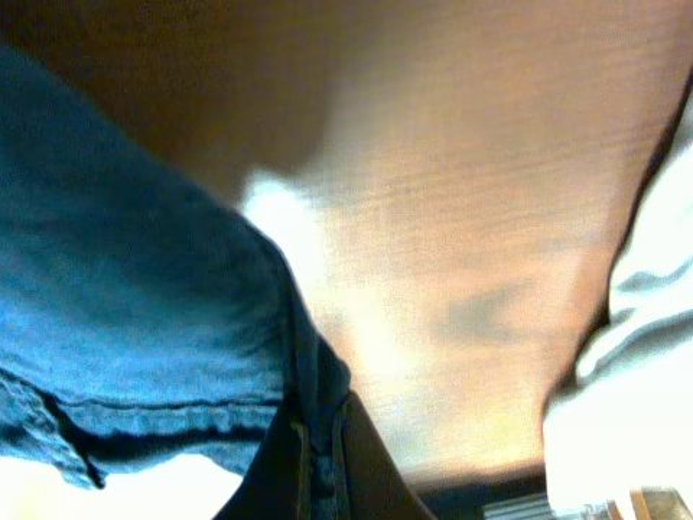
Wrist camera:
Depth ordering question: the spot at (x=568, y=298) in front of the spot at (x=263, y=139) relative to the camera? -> no
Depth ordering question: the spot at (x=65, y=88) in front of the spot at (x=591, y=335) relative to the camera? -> yes
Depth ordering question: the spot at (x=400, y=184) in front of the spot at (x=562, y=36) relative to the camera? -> no
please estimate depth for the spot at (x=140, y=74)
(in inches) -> It's about 4.3 in away.
